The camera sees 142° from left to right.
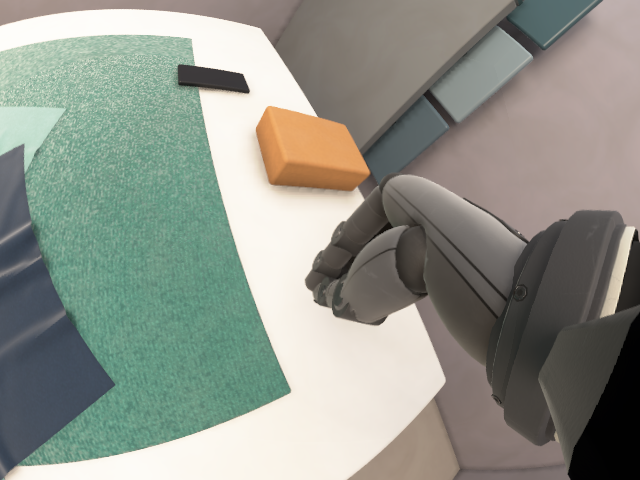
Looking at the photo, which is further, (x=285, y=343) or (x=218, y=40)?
(x=218, y=40)

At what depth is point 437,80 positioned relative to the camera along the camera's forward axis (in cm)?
88.1

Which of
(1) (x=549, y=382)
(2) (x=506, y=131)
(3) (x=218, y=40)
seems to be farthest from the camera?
(2) (x=506, y=131)

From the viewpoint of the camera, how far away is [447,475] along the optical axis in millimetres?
1027

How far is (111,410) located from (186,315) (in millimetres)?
120

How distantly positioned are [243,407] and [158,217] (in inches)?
8.28

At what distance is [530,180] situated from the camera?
80.5 cm

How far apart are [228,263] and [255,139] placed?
0.707 feet

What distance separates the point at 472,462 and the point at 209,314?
1.957m

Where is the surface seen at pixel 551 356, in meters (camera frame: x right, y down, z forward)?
(0.039, 0.019, 0.027)

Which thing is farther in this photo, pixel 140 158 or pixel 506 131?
pixel 506 131

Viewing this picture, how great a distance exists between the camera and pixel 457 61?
30.95 inches

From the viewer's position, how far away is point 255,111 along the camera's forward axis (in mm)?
409

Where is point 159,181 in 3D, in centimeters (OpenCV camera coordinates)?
(-18.7, -6.8, 25.4)

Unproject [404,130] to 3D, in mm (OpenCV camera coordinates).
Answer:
(387, -501, 1064)

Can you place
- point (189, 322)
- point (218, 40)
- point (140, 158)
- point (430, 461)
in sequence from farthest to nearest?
point (430, 461) > point (218, 40) > point (140, 158) > point (189, 322)

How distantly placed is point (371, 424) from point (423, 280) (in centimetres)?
27.6

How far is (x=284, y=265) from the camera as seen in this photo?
0.301 m

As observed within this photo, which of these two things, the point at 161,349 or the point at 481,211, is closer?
the point at 481,211

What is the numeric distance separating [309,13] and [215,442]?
198.6cm

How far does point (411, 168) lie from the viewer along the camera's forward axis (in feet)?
4.131

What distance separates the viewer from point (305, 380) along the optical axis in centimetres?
24.6

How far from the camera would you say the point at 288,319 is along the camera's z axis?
27.1cm
